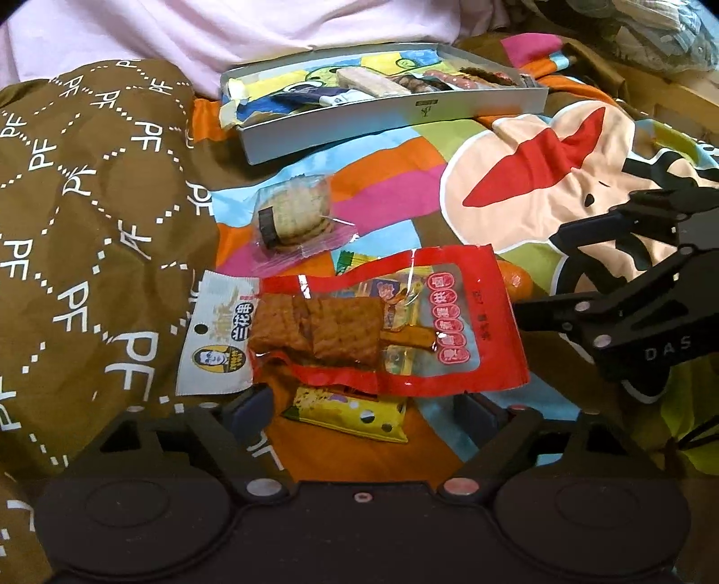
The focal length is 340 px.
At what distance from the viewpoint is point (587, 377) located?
0.465 feet

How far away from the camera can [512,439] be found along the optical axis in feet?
0.251

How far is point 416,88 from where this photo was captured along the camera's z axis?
30.2 cm

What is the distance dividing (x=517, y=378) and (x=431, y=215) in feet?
0.463

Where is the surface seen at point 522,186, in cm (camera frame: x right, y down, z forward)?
(14.1, -11.0, 26.1)

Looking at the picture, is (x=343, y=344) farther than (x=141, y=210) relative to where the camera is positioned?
No

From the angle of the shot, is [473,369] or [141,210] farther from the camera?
[141,210]

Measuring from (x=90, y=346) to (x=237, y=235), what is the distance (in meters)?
0.132

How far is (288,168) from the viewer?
0.905 ft

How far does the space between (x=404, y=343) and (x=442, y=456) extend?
54mm

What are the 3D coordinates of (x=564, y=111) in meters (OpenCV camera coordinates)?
(0.248, -0.246, 0.307)

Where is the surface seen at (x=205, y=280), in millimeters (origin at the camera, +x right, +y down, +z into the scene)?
(-96, -18, 188)

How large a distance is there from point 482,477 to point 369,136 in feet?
0.945

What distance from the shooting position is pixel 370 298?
0.548 ft

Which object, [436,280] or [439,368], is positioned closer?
[439,368]

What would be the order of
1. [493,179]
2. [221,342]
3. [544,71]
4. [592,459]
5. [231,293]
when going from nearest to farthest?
[592,459] → [221,342] → [231,293] → [493,179] → [544,71]

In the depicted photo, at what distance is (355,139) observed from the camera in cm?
27.5

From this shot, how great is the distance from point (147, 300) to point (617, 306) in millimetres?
214

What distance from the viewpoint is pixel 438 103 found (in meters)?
0.269

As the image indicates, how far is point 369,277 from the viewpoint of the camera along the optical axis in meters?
0.175

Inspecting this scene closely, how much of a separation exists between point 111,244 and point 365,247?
0.158 metres

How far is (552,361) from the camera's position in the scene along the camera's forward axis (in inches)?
6.04

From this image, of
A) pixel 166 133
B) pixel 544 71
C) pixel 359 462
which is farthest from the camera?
pixel 544 71
